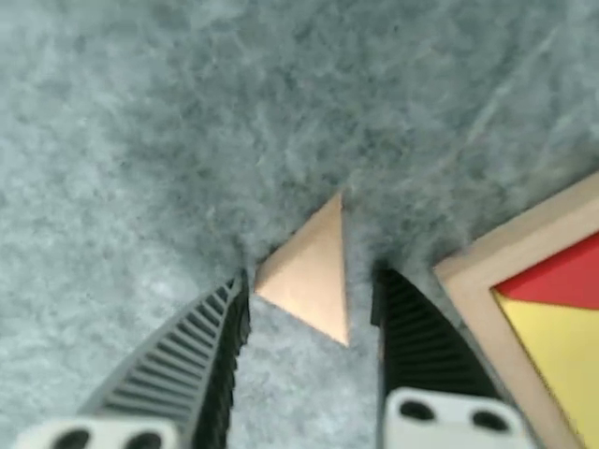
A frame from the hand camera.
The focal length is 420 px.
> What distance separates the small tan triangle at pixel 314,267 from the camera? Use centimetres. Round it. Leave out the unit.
12
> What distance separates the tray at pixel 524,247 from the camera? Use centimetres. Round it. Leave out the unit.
11
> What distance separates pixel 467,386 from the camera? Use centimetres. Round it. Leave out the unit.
8
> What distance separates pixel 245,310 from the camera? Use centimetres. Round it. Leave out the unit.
12
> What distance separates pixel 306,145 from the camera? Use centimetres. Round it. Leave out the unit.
11
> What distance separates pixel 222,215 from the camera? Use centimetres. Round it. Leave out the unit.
11
